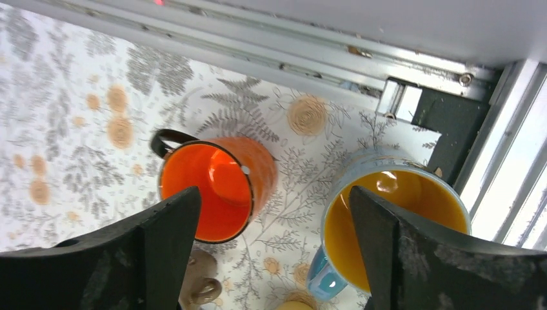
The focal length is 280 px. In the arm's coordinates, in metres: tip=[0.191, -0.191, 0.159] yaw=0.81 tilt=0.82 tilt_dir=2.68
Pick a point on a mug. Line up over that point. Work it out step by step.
Mug: pixel (234, 198)
Going straight down, the gripper lands at: (318, 162)
Offset right in the picture ≈ -0.092 m
Offset up in the picture ≈ -0.043 m
Picture right, in the arm's axes = (cos(yaw), sin(yaw)) = (cos(0.81), sin(0.81)) = (0.689, 0.724)
Picture up, in the arm's axes = (-sin(yaw), cos(yaw)) = (-0.724, 0.689)
Move = offset right × picture right + offset up × picture up = -0.092 × (0.689, 0.724) + (-0.043) × (-0.724, 0.689) = (-0.032, -0.096) m
New position = tip + move = (0.191, -0.191) + (-0.032, -0.096) = (0.159, -0.287) m
Distance to move = √((-0.032)² + (-0.096)²) = 0.101 m
Lined up before the move (within 0.02 m)? 0.101 ≥ 0.02, so no
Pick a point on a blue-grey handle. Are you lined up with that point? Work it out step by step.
Blue-grey handle: pixel (325, 283)
Going straight down, the gripper lands at: (318, 162)
Offset right in the picture ≈ 0.021 m
Offset up in the picture ≈ -0.077 m
Picture right, in the arm's axes = (cos(yaw), sin(yaw)) = (cos(0.81), sin(0.81)) = (0.689, 0.724)
Picture up, in the arm's axes = (-sin(yaw), cos(yaw)) = (-0.724, 0.689)
Move = offset right × picture right + offset up × picture up = 0.021 × (0.689, 0.724) + (-0.077) × (-0.724, 0.689) = (0.070, -0.038) m
New position = tip + move = (0.191, -0.191) + (0.070, -0.038) = (0.261, -0.229) m
Distance to move = √(0.070² + (-0.038)²) = 0.080 m
Lined up (within 0.02 m)? 0.080 ≥ 0.02, so no
